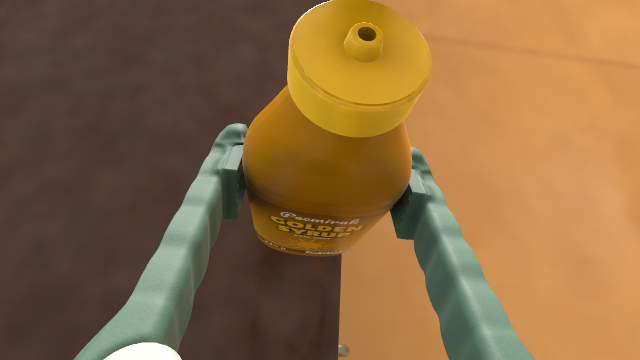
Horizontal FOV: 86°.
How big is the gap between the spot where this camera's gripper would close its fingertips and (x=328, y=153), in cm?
7.2

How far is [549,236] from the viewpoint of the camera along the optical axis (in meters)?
1.31

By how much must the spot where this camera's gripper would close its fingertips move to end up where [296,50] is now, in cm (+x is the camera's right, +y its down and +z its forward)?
(-0.7, -2.5, -9.1)

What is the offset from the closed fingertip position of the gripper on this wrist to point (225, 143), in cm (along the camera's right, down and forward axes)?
(-4.4, -0.9, -2.2)

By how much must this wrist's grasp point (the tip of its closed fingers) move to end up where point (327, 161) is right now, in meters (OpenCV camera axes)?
(0.002, 0.001, -0.068)

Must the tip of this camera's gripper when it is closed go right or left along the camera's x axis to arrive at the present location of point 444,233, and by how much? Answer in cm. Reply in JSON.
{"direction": "right", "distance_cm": 4.4}

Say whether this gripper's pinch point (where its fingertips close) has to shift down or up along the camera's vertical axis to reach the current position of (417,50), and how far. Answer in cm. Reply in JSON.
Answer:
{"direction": "up", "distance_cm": 2.7}

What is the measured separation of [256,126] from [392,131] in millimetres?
52

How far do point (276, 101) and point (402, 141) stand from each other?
4.5cm

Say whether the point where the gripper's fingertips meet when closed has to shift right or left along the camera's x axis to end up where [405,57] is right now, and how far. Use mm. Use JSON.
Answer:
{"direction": "right", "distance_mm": 21}

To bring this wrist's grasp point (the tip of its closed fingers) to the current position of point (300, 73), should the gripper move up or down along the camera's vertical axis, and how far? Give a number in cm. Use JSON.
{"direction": "up", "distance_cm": 1.9}

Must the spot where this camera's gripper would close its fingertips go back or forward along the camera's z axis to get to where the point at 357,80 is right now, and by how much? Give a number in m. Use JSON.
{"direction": "back", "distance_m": 0.093}

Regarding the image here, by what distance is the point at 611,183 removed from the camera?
144.1 centimetres

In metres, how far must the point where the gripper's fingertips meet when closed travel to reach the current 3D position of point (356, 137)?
0.08

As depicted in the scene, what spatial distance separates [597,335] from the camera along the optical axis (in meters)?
1.18

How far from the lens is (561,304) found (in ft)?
3.98

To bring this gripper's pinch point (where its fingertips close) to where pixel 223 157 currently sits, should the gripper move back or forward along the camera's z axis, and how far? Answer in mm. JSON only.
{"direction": "back", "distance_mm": 33}

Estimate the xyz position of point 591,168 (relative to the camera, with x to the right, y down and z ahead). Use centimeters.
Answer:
(115.9, -4.9, 145.9)

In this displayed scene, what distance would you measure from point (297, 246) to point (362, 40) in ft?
0.46

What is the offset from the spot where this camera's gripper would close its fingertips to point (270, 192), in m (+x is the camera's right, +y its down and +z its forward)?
(-0.020, 0.012, -0.043)
